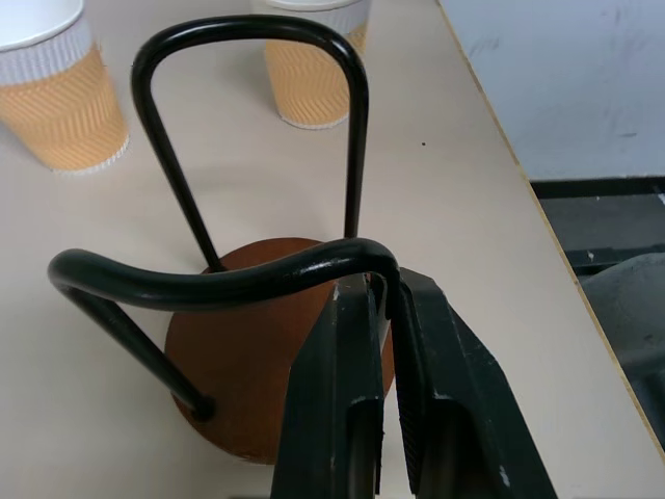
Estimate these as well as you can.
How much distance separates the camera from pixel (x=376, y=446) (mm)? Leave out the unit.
63
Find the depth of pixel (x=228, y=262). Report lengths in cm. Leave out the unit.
21.1
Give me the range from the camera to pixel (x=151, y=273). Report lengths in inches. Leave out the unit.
2.8
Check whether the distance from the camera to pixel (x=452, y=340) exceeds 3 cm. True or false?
True.
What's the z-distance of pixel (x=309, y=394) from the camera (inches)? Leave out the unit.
2.5
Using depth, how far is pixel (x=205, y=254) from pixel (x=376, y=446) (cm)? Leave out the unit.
14.4
